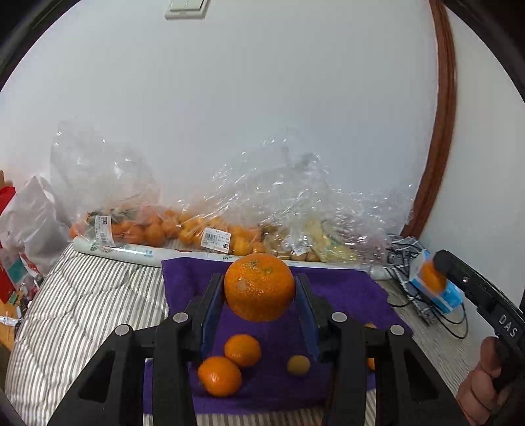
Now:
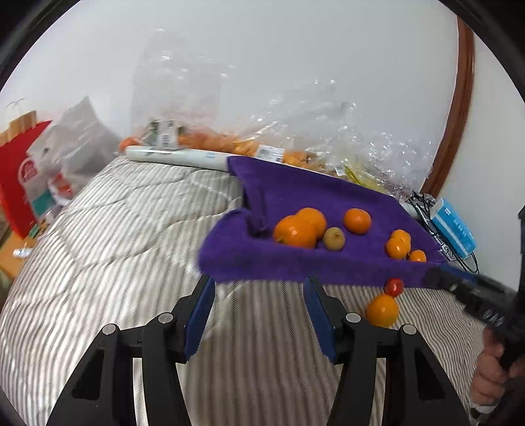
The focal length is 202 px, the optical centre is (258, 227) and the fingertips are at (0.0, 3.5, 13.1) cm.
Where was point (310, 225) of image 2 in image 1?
[234, 365]
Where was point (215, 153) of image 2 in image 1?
[153, 251]
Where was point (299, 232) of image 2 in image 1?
[218, 378]
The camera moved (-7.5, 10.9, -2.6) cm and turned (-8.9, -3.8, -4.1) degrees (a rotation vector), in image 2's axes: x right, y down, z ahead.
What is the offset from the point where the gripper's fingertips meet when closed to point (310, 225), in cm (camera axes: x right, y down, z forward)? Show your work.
Same point in image 1: (234, 365)
Lens distortion: too large to triangulate
Estimated depth ≈ 20.2 cm
Right of the camera = (x − centre x) × depth ÷ focal length = (310 − 258) × 20.2 ÷ 202 = 5.2 cm
Down from the camera = (y − centre y) × depth ÷ focal length = (225 − 227) × 20.2 ÷ 202 = -0.2 cm
From the fingertips = (right, down, depth) − fingertips = (5.2, -0.2, 20.2) − (0.0, 3.5, 13.1) = (5.2, -3.7, 7.1) cm
Is that point where the fingertips would close? no
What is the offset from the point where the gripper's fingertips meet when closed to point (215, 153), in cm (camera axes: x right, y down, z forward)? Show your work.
Same point in image 1: (153, 251)
Lens distortion: too large to triangulate
Estimated depth ≈ 33.0 cm
Right of the camera ≈ -7.5 cm
Down from the camera ≈ -12.9 cm
From the fingertips = (right, down, depth) − fingertips = (-7.5, -12.9, 33.0) − (0.0, 3.5, 13.1) = (-7.5, -16.4, 19.9) cm
Is that point where the fingertips would close? no
